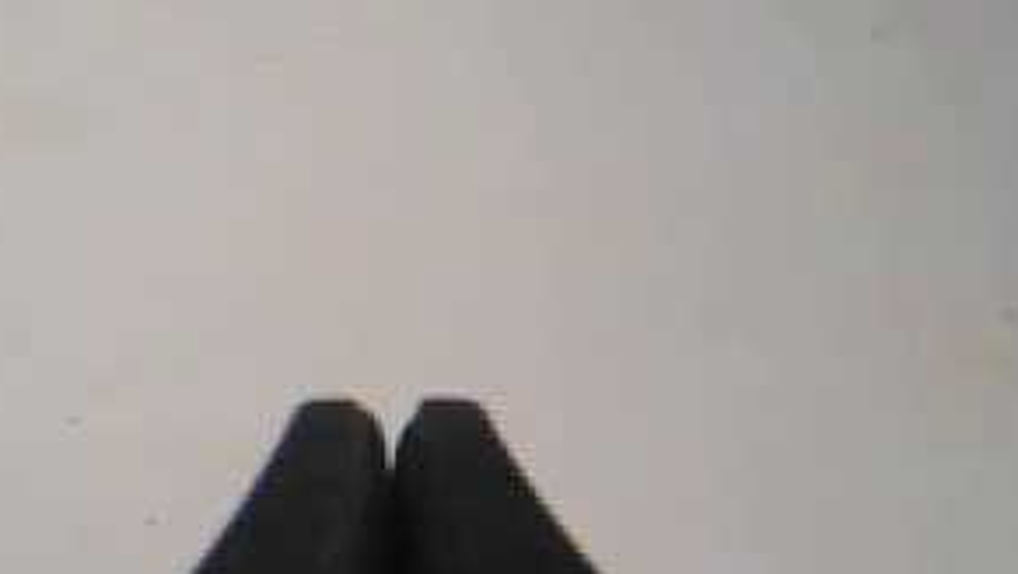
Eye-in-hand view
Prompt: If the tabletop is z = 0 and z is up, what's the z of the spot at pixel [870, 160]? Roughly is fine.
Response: 0 in

